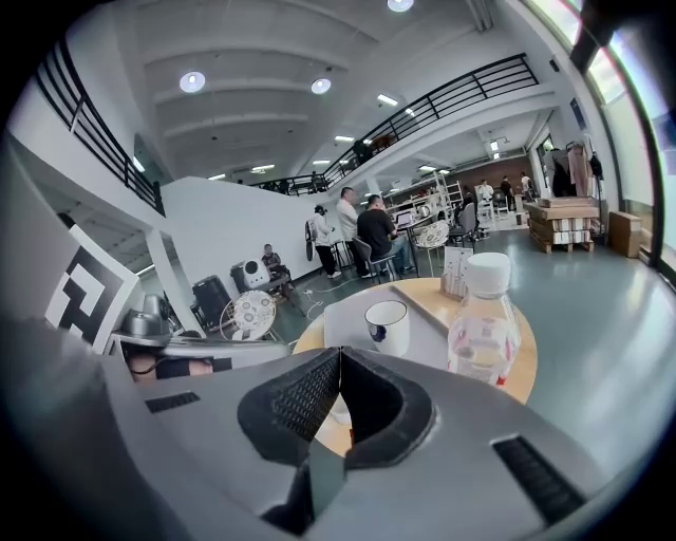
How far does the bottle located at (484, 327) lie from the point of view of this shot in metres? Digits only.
0.09
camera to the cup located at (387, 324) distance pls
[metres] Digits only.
0.24
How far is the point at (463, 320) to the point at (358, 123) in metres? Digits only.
7.44
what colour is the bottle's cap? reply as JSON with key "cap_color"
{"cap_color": "white"}
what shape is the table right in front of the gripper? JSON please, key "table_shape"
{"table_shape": "round"}
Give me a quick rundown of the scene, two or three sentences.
A gripper is pointed at a round wooden-edged table holding a cup and a clear plastic bottle. Behind it is a big open workspace with a grey floor, white walls and black-railed upper levels. Several people are sitting or standing around in the background.
